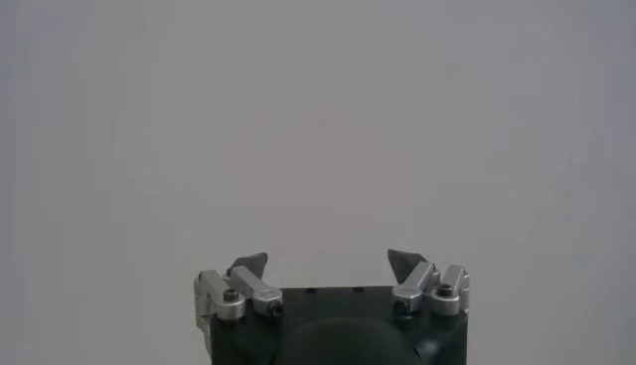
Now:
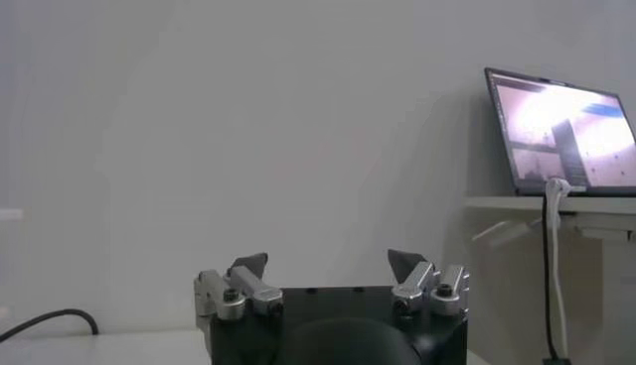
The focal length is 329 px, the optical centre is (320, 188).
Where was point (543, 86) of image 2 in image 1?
out of view
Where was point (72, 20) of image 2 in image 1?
[182, 186]
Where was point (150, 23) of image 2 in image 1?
[258, 187]
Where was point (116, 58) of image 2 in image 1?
[217, 227]
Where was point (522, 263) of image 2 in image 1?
out of view
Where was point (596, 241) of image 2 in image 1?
out of view
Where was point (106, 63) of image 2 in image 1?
[206, 234]
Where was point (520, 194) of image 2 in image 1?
out of view
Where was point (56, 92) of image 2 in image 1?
[152, 264]
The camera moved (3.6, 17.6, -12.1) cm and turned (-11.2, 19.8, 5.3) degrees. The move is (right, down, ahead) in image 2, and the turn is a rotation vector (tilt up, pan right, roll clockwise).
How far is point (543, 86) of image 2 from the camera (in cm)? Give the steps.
In image 1: out of view, so can't triangulate
Depth by eye ~ 62.5 cm
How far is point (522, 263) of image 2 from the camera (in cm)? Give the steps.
In image 1: out of view, so can't triangulate
Depth by eye ~ 63.0 cm
